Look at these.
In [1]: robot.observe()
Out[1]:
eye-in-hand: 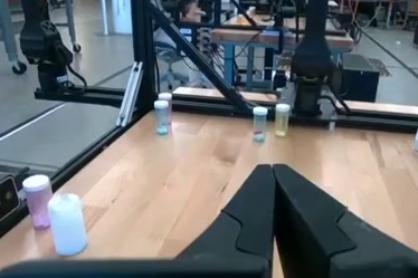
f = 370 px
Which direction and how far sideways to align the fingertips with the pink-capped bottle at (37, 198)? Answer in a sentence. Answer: The arm's lateral step to align the jaws with the pink-capped bottle at (37, 198) is 9.7 in to the left.
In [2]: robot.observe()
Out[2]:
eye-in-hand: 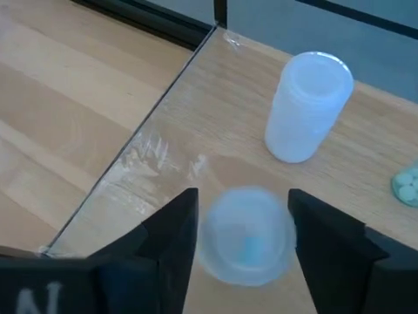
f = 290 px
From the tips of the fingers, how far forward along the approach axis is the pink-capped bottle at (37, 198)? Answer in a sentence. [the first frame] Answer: The axial distance from the jaws to the pink-capped bottle at (37, 198) is 10.4 in.
